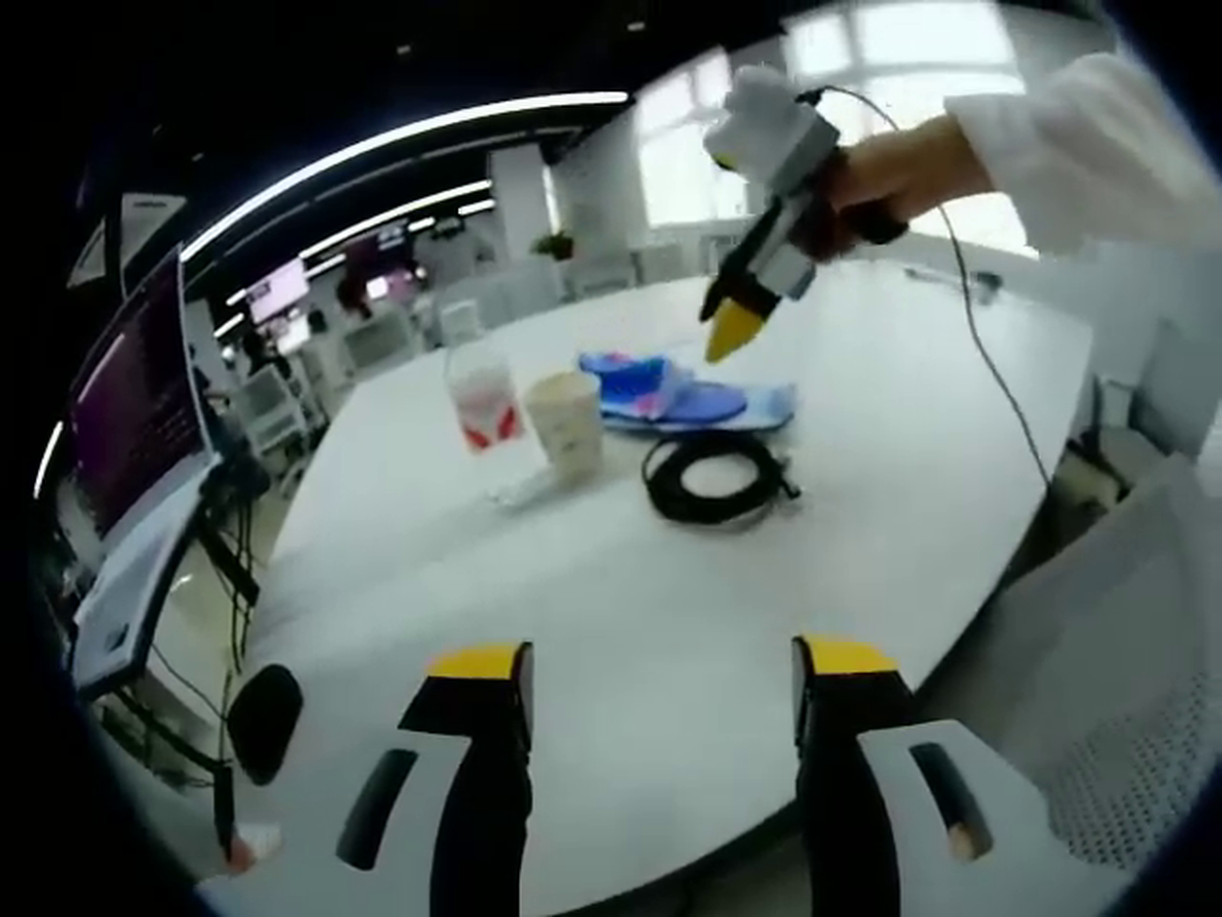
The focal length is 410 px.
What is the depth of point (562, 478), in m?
0.37
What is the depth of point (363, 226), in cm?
367.3
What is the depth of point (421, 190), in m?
3.84
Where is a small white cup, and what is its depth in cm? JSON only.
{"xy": [562, 402], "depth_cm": 31.7}
